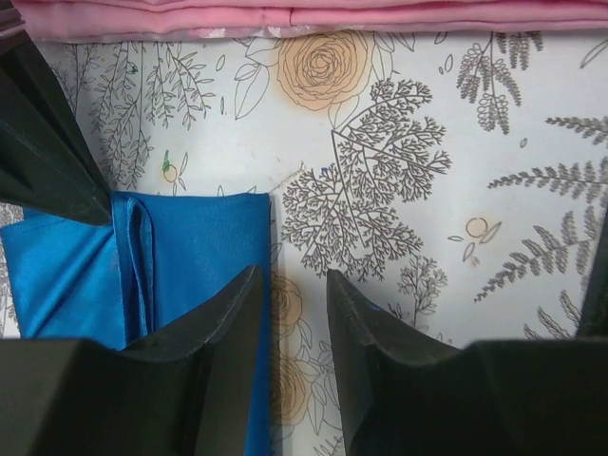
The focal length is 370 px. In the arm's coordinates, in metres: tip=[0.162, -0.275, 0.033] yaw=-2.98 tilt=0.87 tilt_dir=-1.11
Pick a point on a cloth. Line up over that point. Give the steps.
Cloth: pixel (108, 284)
Spot straight below the gripper: (305, 270)
Error right in the picture: about -0.107 m
Error up in the picture: about -0.012 m
Picture right, in the arm's axes = (cos(yaw), sin(yaw)) = (cos(-2.98), sin(-2.98)) = (-0.987, -0.161)
Picture up, in the arm's axes = (-sin(yaw), cos(yaw)) = (0.161, -0.987)
Move = error right * picture right + error up * picture up = -0.107 * (-0.987, -0.161) + (-0.012) * (0.161, -0.987) = (0.104, 0.029) m
Goal = tip + move = (0.162, -0.275) + (0.104, 0.029) = (0.266, -0.246) m
Distance to move = sqrt(0.104^2 + 0.029^2) = 0.108 m
Lined up before the move (within 0.02 m)? 0.108 >= 0.02, so no
